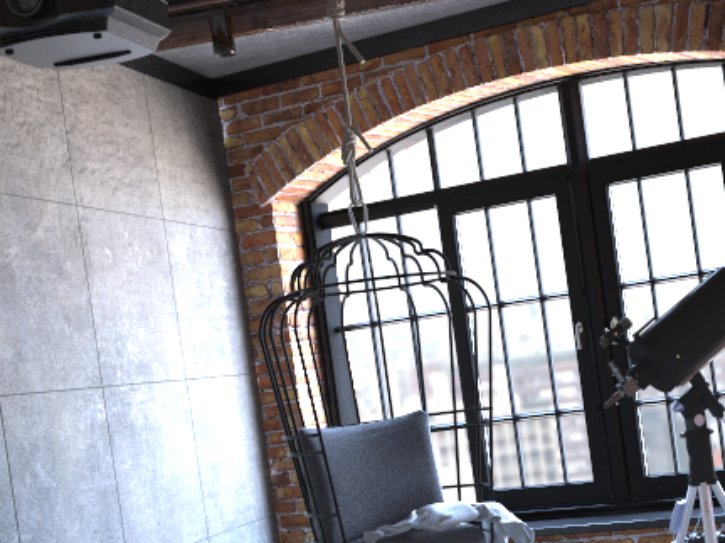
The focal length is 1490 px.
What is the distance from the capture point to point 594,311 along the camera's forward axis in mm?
6404

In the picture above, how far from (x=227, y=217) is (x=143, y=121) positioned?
0.86m

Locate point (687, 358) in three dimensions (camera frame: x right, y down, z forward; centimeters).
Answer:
(110, 29, 497)

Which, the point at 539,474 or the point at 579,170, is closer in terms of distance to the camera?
the point at 579,170

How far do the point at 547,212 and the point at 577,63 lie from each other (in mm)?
38735

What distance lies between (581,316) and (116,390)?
2.01 meters

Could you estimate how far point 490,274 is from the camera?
44836 mm

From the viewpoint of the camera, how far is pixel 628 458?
6332 millimetres

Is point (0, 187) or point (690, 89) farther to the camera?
point (690, 89)

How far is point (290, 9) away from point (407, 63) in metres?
0.95

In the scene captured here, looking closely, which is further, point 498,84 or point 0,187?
point 498,84

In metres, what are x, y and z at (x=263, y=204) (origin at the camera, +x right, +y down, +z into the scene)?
(-0.45, -0.30, 7.05)

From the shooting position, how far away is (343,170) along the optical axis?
7.09 metres

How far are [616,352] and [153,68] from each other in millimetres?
2303

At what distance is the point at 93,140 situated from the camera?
5.91 metres

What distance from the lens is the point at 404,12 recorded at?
633 centimetres

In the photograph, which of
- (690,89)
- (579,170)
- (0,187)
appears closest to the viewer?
(0,187)

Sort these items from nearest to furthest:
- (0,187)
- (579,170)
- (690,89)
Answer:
(0,187) → (579,170) → (690,89)

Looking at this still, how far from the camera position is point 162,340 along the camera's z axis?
6.20m

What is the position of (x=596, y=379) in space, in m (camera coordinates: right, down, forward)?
(1.02, 0.47, 6.43)

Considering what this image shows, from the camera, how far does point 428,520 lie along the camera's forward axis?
4900 millimetres

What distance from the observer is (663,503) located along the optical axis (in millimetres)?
6186

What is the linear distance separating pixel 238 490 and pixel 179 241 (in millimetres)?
1129
